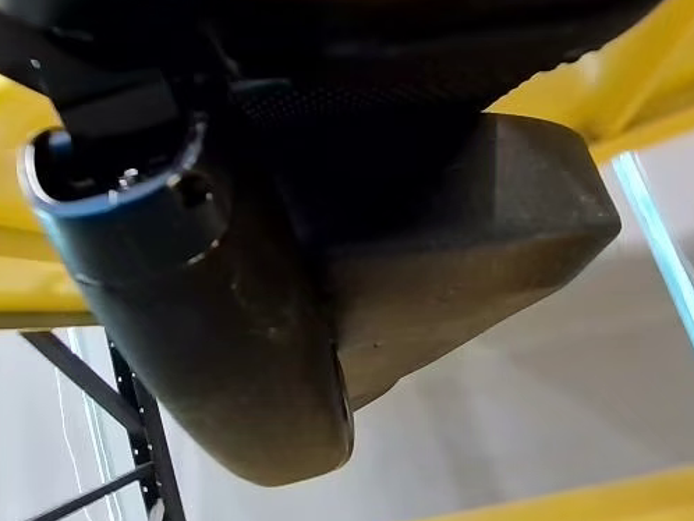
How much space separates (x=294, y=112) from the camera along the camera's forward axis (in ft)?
0.198

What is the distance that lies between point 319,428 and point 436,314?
3.1 cm

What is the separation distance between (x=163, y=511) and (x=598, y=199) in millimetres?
770

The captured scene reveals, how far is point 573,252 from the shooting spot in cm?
8.4

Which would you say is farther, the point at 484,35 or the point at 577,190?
the point at 577,190

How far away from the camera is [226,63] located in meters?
0.049

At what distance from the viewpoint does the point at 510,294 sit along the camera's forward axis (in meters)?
0.086

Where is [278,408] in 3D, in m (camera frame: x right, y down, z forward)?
(-0.012, 0.026, 0.071)

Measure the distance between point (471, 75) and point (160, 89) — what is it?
0.038 m

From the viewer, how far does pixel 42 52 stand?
0.149ft

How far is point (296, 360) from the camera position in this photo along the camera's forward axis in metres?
0.065

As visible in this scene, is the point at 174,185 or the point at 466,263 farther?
the point at 466,263

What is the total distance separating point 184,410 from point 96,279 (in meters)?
0.028

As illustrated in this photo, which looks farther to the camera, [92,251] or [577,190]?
[577,190]

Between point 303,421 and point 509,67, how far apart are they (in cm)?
6.3

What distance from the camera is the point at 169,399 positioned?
2.62 inches

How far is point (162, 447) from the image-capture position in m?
0.675

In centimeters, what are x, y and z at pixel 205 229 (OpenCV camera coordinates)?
(-1.7, -0.4, 5.1)

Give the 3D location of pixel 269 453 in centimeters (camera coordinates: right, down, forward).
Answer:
(-1.5, 3.7, 7.9)

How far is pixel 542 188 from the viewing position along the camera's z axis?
0.260ft
